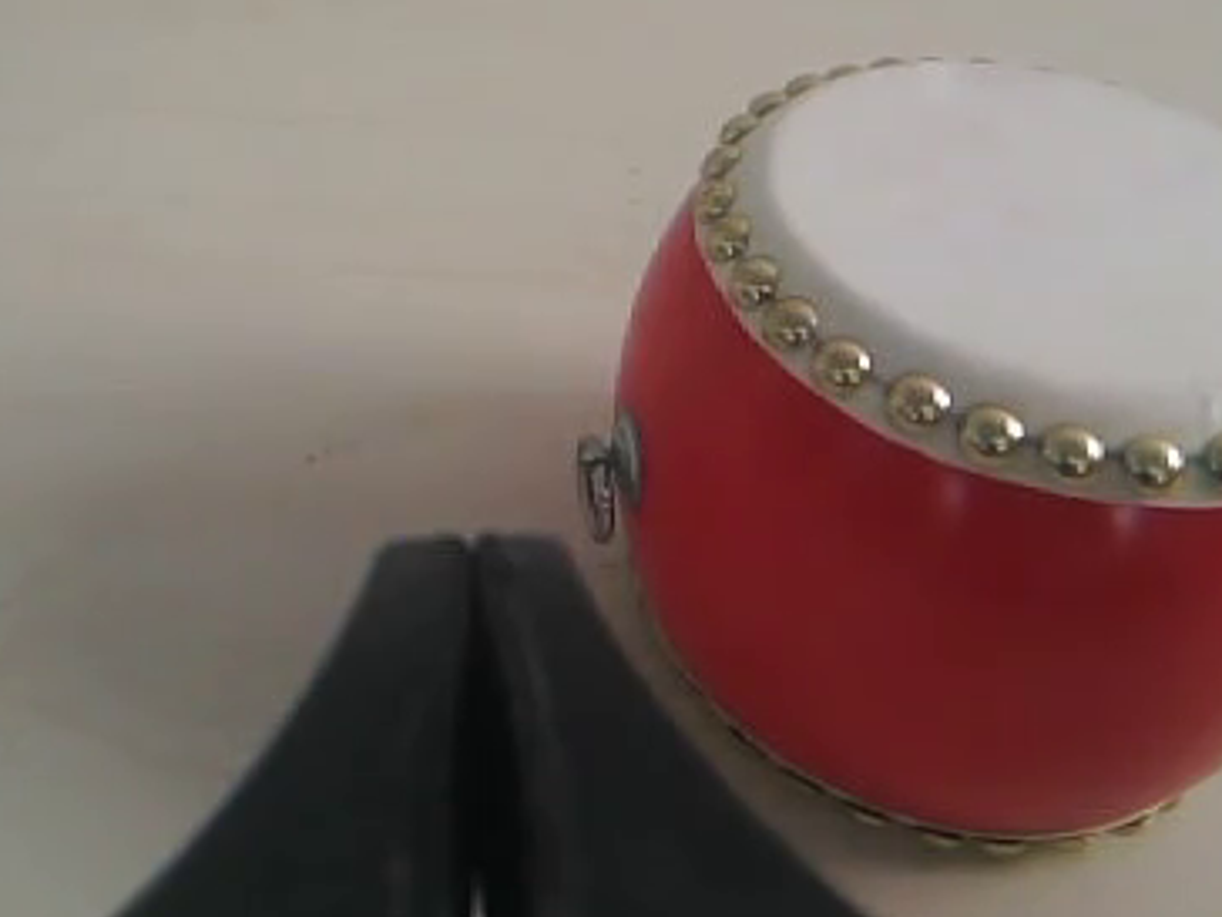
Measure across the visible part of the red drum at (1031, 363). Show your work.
Physical span ≈ 13.8 cm
Opposite edges: (883, 810), (1122, 93)
Apparent span = √((1122 − 883)² + (810 − 93)²) = 756 px
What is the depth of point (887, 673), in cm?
25.9
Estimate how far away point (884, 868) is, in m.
0.302
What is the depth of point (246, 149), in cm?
47.9
